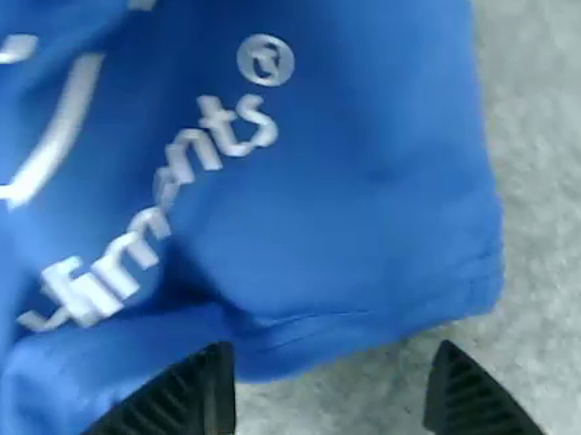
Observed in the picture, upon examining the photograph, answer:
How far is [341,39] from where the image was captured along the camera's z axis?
16.1cm

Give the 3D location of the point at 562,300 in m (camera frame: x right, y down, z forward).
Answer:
(0.089, 0.028, 0.200)

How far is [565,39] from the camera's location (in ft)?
0.59

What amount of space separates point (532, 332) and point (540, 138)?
0.07 metres

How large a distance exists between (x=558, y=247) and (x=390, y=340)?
2.40 inches

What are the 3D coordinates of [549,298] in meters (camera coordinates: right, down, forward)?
(0.085, 0.027, 0.200)

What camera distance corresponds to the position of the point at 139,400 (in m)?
0.11

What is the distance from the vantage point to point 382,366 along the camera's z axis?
0.21 meters

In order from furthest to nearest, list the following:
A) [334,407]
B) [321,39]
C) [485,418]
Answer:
[334,407] > [321,39] > [485,418]

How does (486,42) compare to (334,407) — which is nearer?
(486,42)

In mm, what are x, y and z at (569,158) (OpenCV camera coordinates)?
(84, -18, 188)

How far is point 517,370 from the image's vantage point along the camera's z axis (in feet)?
0.68

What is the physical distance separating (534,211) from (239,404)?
118 mm

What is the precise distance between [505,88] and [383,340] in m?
0.08

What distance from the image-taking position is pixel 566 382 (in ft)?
0.69

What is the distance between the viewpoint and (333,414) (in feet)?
0.69

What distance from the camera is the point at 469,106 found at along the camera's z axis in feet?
0.55

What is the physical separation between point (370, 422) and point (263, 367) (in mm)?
57

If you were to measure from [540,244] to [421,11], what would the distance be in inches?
3.26

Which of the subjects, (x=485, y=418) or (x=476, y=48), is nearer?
(x=485, y=418)

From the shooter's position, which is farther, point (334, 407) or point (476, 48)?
point (334, 407)

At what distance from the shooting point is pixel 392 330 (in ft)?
0.60

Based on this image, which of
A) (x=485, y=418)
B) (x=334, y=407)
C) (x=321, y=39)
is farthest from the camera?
(x=334, y=407)
